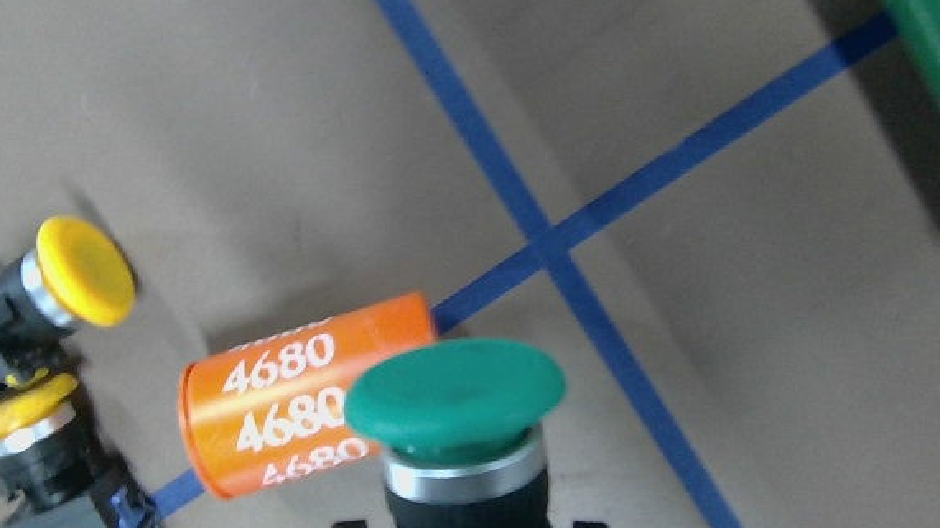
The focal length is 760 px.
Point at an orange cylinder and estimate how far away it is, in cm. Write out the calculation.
Location: (300, 408)
Endpoints: (292, 331), (335, 466)
Size in pixels = √((335 − 292)² + (466 − 331)²) = 142 px
Physical size ≈ 4.4 cm
Distance = focal length × physical size / size in pixels = 760 × 4.4 / 142 = 23.5 cm
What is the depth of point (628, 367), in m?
0.268
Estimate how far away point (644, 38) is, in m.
0.249
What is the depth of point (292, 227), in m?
0.261
